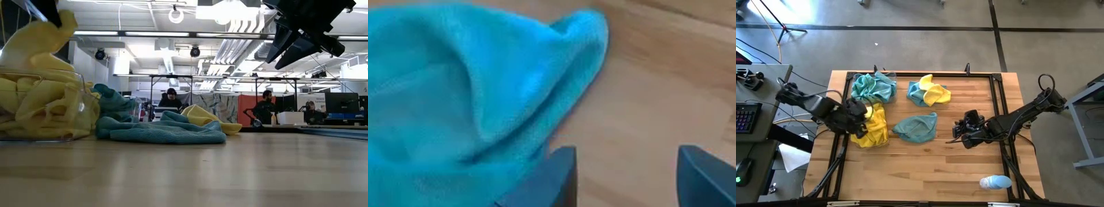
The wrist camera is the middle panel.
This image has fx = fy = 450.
Input: How far does the loose teal towel at pixel [440, 109] sit from the surface at [375, 198]? In metres, please. No need to be exact.
Output: 0.07
Input: dist the surface at [452, 101] to the surface at [444, 52]? In metres, please. No need to be exact.
Output: 0.04
Input: Depth reading at the loose teal towel at pixel [440, 109]? In metres, please. No need to be exact.
Output: 0.31
Input: What depth does the camera see the surface at [375, 198] at? In metres, please. No need to be exact.
Output: 0.31
Input: depth from camera for the surface at [452, 101]
In metres, please. No need to be exact.
Output: 0.30
Input: What's the distance to the surface at [444, 52] from the camera position? In metres, please. No need to be exact.
Output: 0.31
Input: the camera and the surface at [676, 74] less than 0.2 metres apart?
Output: no
Input: please estimate depth for the surface at [483, 137]
In metres, please. No need to be exact.
Output: 0.28
